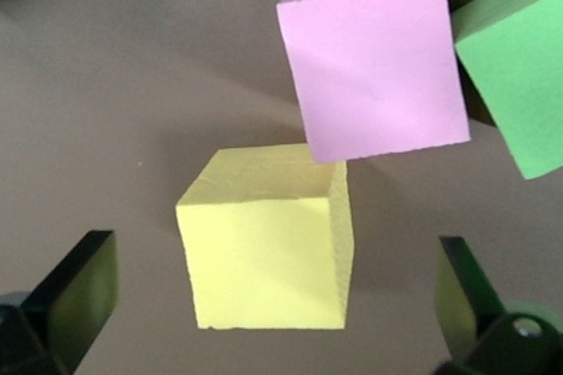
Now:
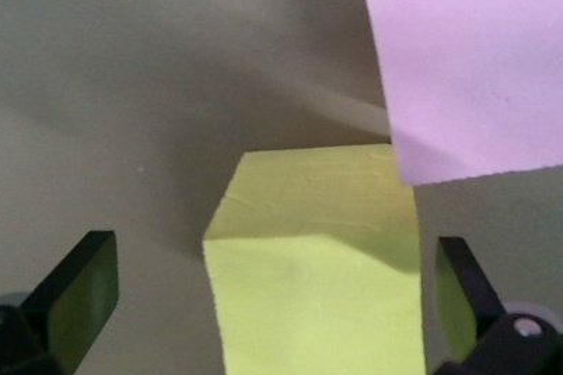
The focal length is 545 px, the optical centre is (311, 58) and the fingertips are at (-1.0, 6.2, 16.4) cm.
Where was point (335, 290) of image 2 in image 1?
[273, 244]
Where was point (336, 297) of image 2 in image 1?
[274, 250]
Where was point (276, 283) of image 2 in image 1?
[230, 239]
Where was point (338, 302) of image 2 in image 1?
[275, 254]
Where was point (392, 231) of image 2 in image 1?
[312, 199]
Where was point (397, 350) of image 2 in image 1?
[320, 292]
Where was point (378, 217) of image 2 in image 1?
[303, 190]
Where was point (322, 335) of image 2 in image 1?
[265, 280]
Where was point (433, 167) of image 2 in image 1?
[335, 150]
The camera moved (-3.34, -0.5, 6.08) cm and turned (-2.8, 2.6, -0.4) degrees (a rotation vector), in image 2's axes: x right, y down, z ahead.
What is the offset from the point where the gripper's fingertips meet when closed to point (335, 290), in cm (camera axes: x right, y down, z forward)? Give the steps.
Same point in image 1: (273, 244)
Lens distortion: small
With the camera's turn undone = (273, 244) rotated by (2.8, -2.6, 0.4) degrees = (248, 215)
Disparity in x = 248 − 335 = -87 px
Pixels from centre = 248 − 311 = -63 px
Depth = (focal length × move right − pixels from centre × move ahead) ÷ disparity = (545 × (-3.34) − (-63) × 6.08) ÷ (-87) = (-1820.3 − (-383.04)) ÷ (-87) = -1437.26 ÷ (-87) = 16.5 cm
Right of the camera = (x − centre x) × depth ÷ focal length = (335 − 311) × 16.5 ÷ 545 = 0.7 cm
Down from the camera = (y − centre y) × depth ÷ focal length = (290 − 58) × 16.5 ÷ 545 = 7.0 cm
From the fingertips = (right, down, depth) − fingertips = (0.7, 7.0, 16.5) − (-1.0, 6.2, 16.4) = (1.7, 0.8, 0.1) cm
Would closing now pinch that exact spot? yes
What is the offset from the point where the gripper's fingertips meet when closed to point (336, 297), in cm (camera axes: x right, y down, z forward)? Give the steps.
Same point in image 1: (274, 250)
Lens distortion: small
With the camera's turn undone = (274, 250) rotated by (2.8, -2.6, 0.4) degrees = (249, 221)
Disparity in x = 249 − 336 = -87 px
Pixels from centre = 249 − 311 = -62 px
Depth = (focal length × move right − pixels from centre × move ahead) ÷ disparity = (545 × (-3.34) − (-62) × 6.08) ÷ (-87) = (-1820.3 − (-376.96)) ÷ (-87) = -1443.34 ÷ (-87) = 16.6 cm
Right of the camera = (x − centre x) × depth ÷ focal length = (336 − 311) × 16.6 ÷ 545 = 0.8 cm
Down from the camera = (y − centre y) × depth ÷ focal length = (297 − 58) × 16.6 ÷ 545 = 7.3 cm
From the fingertips = (right, down, depth) − fingertips = (0.8, 7.3, 16.6) − (-1.0, 6.2, 16.4) = (1.8, 1.1, 0.2) cm
Would closing now pinch that exact spot? maybe
